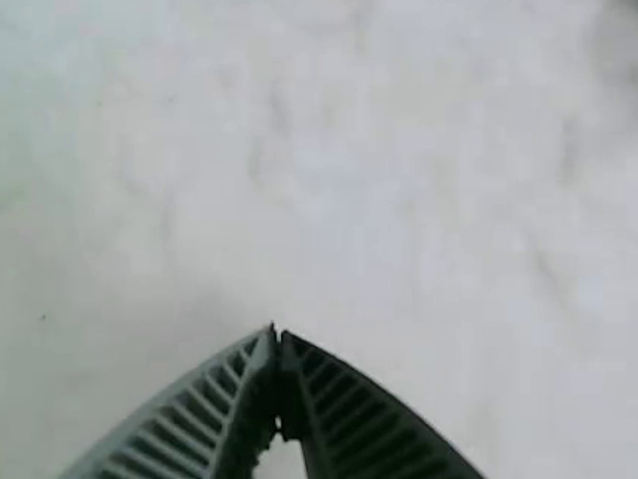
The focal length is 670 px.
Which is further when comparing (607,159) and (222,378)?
(607,159)

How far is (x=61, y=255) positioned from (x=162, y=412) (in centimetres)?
6.1

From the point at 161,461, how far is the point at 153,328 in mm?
51

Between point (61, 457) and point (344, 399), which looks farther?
point (61, 457)

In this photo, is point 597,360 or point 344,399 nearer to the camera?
point 344,399

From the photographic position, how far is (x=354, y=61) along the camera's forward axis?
0.472ft

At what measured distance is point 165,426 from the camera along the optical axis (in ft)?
0.31

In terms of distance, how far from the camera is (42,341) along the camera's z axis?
0.14 meters

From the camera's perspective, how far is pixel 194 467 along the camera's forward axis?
0.09 meters

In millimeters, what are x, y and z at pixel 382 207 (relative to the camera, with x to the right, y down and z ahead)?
(13, -7, 137)

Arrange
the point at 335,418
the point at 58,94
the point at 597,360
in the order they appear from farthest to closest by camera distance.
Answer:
the point at 58,94, the point at 597,360, the point at 335,418

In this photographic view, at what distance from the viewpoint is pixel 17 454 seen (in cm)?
13.9

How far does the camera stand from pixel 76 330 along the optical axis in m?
0.14

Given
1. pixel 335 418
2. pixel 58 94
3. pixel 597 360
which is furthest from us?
pixel 58 94

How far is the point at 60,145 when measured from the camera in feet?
0.49

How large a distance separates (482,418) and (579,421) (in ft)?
0.06

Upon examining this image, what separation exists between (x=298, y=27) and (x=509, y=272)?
6.9 centimetres

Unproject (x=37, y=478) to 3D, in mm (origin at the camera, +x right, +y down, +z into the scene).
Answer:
(-57, 48, 137)

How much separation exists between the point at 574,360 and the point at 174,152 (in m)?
0.09

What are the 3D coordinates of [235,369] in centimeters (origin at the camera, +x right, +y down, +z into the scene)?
(-1.4, 2.1, 11.2)

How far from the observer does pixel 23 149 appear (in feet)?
0.50

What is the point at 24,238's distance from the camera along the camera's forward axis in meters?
0.15

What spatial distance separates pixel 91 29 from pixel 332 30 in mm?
57
